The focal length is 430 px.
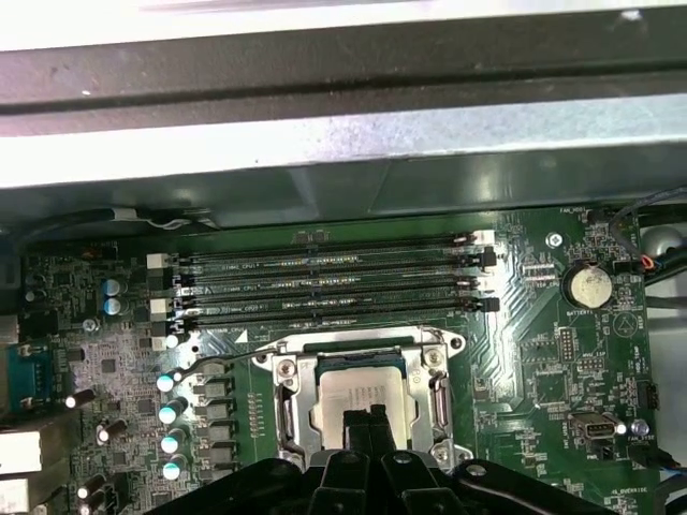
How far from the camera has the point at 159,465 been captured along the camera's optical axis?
20.5 cm

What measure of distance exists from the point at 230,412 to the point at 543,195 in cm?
17.1

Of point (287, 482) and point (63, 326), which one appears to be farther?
point (63, 326)

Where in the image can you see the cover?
(304,410)

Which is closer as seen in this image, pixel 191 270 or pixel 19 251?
pixel 19 251

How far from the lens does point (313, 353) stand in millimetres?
201

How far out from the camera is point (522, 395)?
0.207m

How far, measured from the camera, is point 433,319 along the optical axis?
0.675ft

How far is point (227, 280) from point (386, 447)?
11.4cm

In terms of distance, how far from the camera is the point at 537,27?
0.057m

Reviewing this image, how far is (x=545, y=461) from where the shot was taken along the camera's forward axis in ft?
0.677

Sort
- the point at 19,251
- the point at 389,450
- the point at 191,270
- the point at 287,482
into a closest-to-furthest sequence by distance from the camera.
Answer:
the point at 287,482 → the point at 389,450 → the point at 19,251 → the point at 191,270

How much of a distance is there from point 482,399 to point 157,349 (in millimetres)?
159

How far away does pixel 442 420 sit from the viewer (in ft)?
0.654

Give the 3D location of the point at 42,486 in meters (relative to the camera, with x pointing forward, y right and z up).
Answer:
(0.185, -0.131, -0.099)

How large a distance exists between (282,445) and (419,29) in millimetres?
189

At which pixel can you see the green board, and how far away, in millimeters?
[537, 365], 207 millimeters

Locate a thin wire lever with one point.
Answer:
(231, 358)

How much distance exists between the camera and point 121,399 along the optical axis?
0.673 feet

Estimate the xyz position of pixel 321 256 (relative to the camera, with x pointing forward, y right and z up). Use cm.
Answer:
(20.5, -1.0, 0.2)
